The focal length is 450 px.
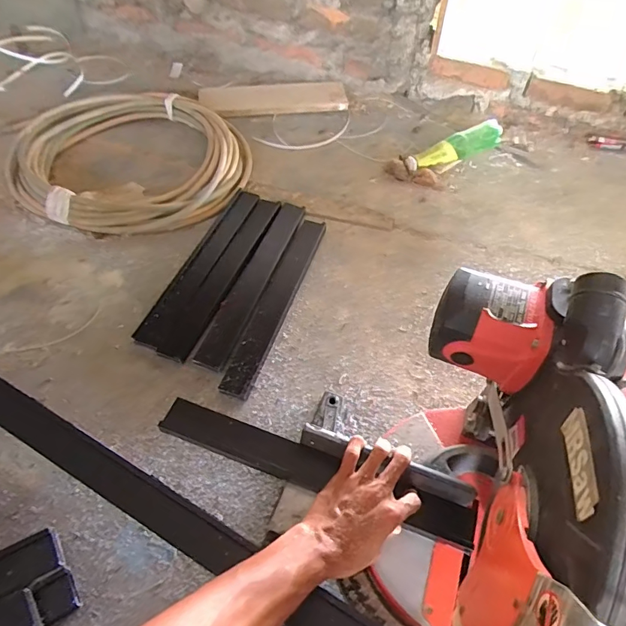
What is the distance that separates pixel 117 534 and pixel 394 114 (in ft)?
3.341

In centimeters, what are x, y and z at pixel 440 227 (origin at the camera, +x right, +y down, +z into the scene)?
(25.0, -16.7, 89.2)

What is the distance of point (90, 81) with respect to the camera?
3.415 ft

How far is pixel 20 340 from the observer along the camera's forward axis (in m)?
0.703

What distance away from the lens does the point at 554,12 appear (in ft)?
3.390

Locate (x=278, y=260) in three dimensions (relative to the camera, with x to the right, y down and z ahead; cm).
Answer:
(-6.2, -9.2, 81.1)

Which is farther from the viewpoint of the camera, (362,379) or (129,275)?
(129,275)

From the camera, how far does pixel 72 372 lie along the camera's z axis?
68.9cm

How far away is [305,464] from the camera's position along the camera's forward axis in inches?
21.23

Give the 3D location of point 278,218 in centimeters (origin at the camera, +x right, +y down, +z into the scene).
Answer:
(-6.4, -17.7, 86.7)

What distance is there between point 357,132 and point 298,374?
628 millimetres

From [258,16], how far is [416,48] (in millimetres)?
373

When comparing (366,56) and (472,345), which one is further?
(366,56)

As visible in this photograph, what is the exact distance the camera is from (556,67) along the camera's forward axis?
104.2 centimetres

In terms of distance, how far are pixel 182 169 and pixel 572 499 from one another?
0.896 meters

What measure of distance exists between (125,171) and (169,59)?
1.219 ft

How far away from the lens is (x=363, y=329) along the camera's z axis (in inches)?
29.72

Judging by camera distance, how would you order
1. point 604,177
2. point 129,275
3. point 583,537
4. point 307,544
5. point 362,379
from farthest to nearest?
point 604,177, point 129,275, point 362,379, point 307,544, point 583,537

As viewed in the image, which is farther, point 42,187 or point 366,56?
point 366,56

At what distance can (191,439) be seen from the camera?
552 millimetres

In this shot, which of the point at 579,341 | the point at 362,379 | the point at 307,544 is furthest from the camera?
the point at 362,379

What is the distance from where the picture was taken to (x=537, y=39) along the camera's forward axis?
3.469ft

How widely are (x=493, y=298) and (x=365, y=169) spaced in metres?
0.600
